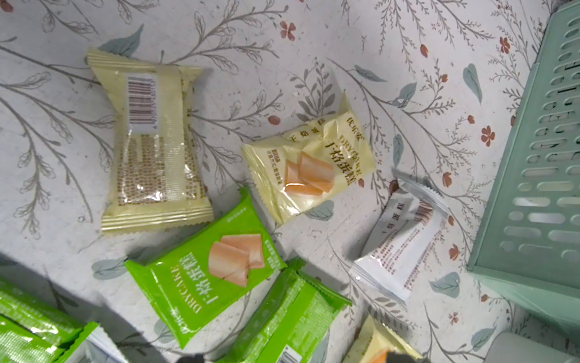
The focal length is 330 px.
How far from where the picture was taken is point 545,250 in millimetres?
234

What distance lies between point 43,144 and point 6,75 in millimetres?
33

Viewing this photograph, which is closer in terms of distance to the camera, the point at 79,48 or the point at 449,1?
the point at 79,48

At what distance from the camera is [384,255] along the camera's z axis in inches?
8.75

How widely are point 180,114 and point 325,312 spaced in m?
0.138

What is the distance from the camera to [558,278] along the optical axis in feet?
0.719

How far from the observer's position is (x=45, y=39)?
0.165 meters

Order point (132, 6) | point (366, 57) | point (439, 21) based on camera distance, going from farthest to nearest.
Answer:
1. point (439, 21)
2. point (366, 57)
3. point (132, 6)

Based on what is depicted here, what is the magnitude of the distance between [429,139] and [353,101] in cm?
7.5

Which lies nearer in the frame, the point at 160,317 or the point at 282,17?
the point at 160,317

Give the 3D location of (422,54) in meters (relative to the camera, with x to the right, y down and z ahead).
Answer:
(0.104, -0.094, 0.263)

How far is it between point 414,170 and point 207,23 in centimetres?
17.6

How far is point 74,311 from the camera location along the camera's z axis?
0.167 meters

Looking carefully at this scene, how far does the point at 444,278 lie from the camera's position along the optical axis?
26.7 cm

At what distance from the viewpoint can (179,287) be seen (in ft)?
0.567

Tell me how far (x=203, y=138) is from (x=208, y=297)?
0.273ft

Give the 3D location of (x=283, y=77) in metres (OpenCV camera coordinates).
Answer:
(-0.004, -0.063, 0.216)

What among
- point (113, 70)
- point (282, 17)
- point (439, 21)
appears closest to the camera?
point (113, 70)

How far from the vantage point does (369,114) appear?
24.2 cm

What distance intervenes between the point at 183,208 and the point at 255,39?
0.350 feet

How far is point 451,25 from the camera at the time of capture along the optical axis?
0.276m

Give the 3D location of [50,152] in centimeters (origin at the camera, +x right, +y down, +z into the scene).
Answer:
(-11.8, -1.3, 16.4)

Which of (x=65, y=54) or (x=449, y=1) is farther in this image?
(x=449, y=1)
